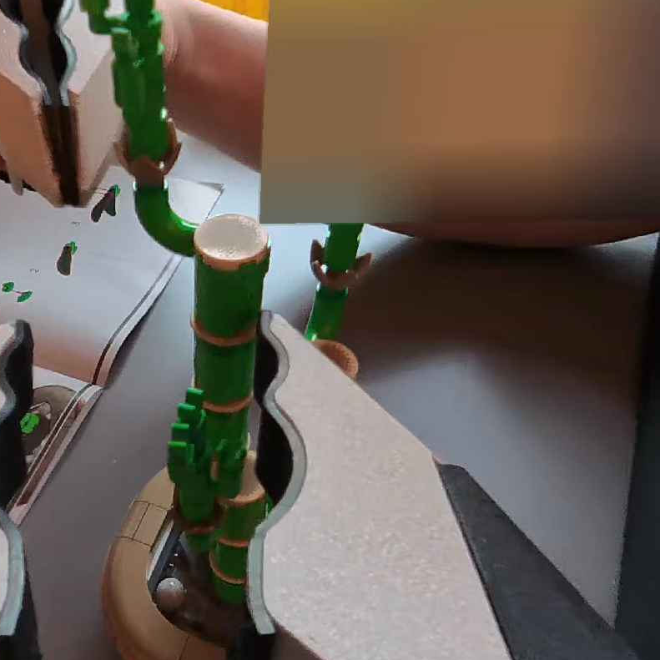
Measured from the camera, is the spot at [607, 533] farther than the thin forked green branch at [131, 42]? Yes.
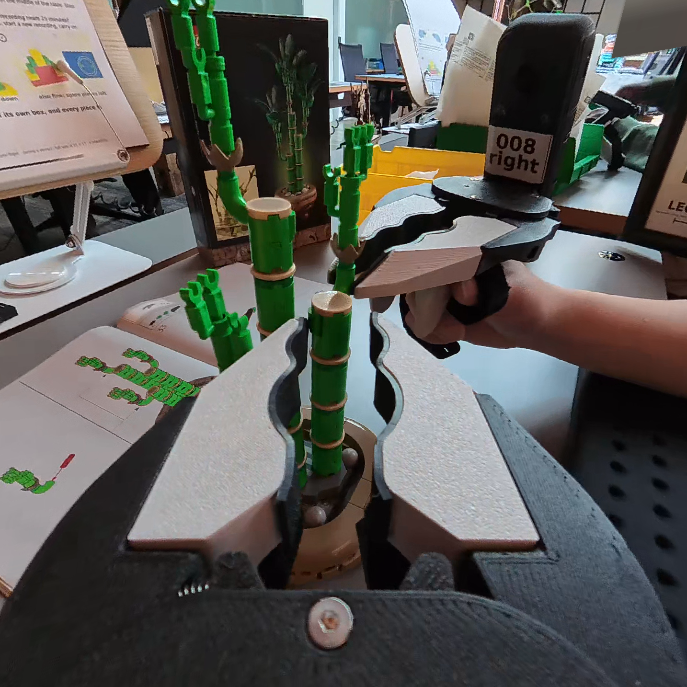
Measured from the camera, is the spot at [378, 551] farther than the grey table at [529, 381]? No.
